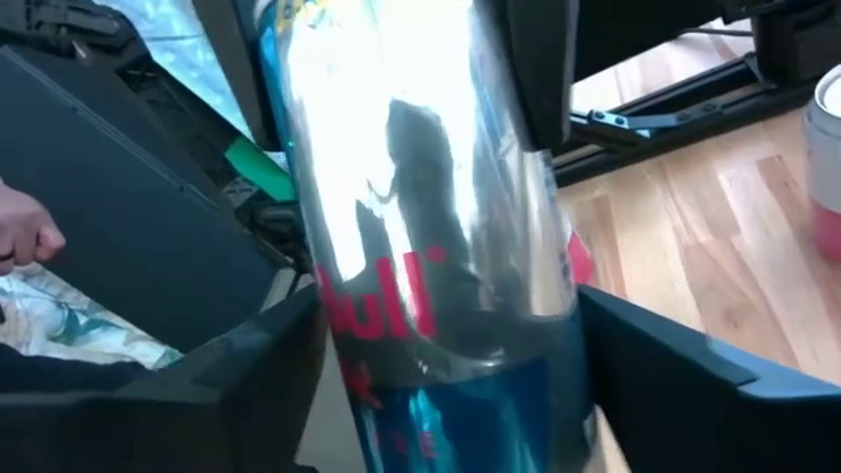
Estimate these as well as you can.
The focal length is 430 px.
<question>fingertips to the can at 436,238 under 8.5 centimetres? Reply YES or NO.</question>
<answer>YES</answer>
